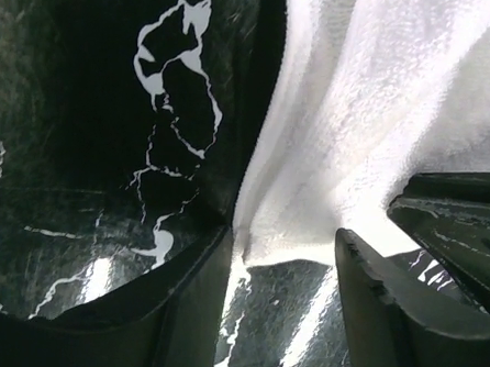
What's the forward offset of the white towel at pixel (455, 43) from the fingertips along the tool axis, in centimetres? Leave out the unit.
4.0

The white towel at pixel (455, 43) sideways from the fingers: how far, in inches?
2.2 right

